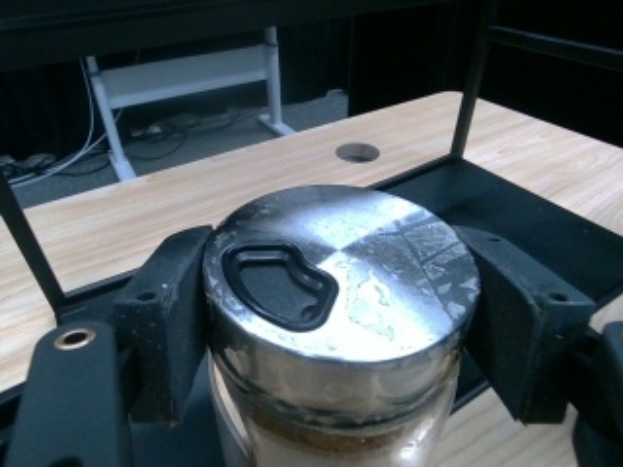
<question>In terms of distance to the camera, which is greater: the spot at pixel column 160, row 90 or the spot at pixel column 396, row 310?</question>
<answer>the spot at pixel column 160, row 90</answer>
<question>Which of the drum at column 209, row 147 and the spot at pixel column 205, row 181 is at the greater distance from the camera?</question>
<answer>I can't tell, because I don't see any drum.</answer>
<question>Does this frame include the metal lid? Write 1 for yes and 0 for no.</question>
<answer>1</answer>
